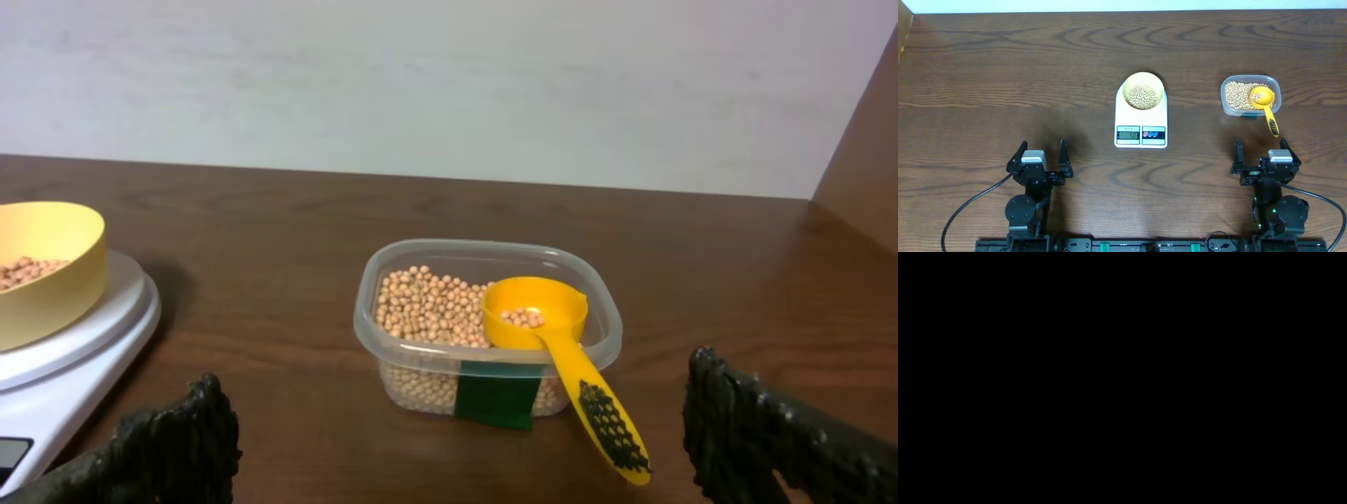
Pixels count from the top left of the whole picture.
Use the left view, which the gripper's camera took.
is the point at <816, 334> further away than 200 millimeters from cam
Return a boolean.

true

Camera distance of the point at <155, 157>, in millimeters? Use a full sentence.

From the lens, the point at <155, 157> is about 595 millimeters away.

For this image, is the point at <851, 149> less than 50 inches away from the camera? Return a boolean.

true

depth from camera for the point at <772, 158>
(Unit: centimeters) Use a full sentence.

The depth of the point at <772, 158> is 61.7 centimeters.

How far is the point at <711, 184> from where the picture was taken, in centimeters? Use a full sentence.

Along the camera's viewing axis, the point at <711, 184> is 63.5 centimeters out.

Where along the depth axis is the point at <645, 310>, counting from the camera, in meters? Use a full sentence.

Along the camera's viewing axis, the point at <645, 310> is 0.401 meters out.

